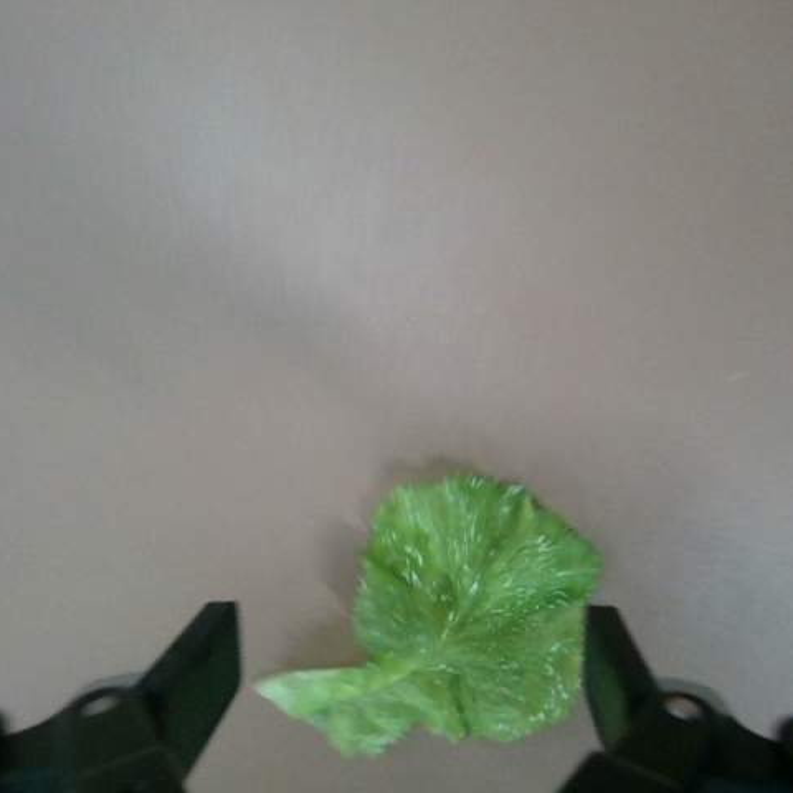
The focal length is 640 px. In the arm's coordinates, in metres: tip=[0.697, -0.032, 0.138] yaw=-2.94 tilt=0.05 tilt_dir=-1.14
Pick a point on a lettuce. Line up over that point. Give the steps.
Lettuce: pixel (476, 582)
Where the gripper would land: (432, 528)
Gap right in the picture: about 0.020 m
Gap up in the picture: about -0.027 m
Picture right, in the arm's axes = (cos(yaw), sin(yaw)) = (cos(-2.94), sin(-2.94)) = (-0.980, -0.200)
Picture up, in the arm's axes = (-sin(yaw), cos(yaw)) = (0.200, -0.980)
Move = gap right * picture right + gap up * picture up = 0.020 * (-0.980, -0.200) + (-0.027) * (0.200, -0.980) = (-0.025, 0.022) m
Goal = tip + move = (0.697, -0.032) + (-0.025, 0.022) = (0.672, -0.010) m
Length of the move = sqrt((-0.025)^2 + 0.022^2) = 0.033 m
Lined up already (within 0.02 m)? 0.033 >= 0.02, so no
